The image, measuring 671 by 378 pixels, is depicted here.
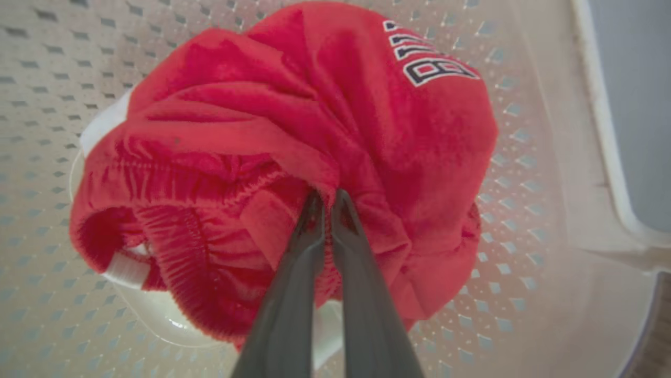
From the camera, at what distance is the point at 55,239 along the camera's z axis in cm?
15.0

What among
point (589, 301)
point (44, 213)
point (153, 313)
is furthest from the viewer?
point (153, 313)

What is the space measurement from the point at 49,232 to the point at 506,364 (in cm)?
26.5

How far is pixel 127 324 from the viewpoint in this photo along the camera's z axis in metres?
0.17

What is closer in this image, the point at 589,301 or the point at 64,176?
the point at 589,301

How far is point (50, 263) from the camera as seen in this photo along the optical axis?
144 mm

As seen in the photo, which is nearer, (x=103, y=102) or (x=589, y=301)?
(x=589, y=301)

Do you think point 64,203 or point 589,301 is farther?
point 64,203

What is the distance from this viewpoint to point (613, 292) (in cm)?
10.4

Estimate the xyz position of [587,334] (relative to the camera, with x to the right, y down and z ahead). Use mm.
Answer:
(112, 67, 107)

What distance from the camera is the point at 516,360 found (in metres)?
0.12

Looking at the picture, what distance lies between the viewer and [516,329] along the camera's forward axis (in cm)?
13.1

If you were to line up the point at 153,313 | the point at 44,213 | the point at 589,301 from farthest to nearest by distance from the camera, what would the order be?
the point at 153,313
the point at 44,213
the point at 589,301

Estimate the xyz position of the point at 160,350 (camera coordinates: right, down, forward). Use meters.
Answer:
(-0.125, 0.122, 0.181)

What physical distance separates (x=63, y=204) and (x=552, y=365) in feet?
0.93

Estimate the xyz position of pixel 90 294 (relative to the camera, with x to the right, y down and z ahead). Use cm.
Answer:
(-15.8, 7.3, 16.1)

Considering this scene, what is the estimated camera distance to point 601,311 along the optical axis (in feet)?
0.35

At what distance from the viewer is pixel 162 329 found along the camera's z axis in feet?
0.62

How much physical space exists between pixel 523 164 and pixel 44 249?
281 millimetres

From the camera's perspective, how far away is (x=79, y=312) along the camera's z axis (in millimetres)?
150

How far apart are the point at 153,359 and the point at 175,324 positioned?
0.089 feet

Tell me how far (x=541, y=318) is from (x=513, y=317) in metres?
0.01
